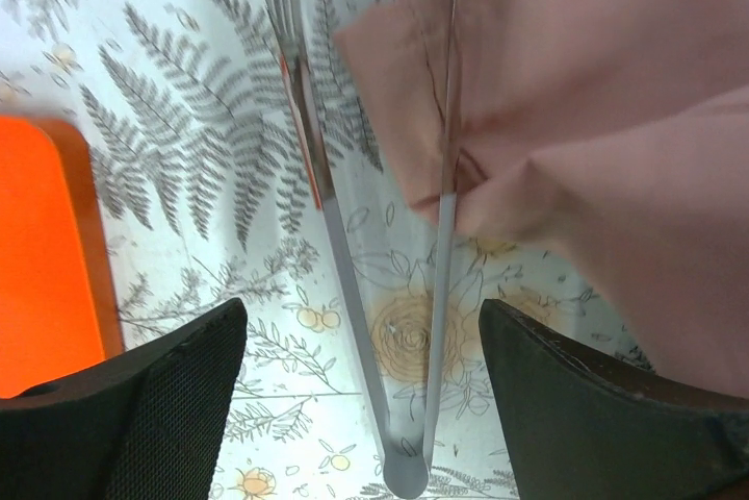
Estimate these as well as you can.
The straight-line distance between the gripper tips and the pink garment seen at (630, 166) is 10.6 centimetres.
Relative to the jaws, the side-to-side position of the orange tray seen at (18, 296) is 16.7 centimetres left.
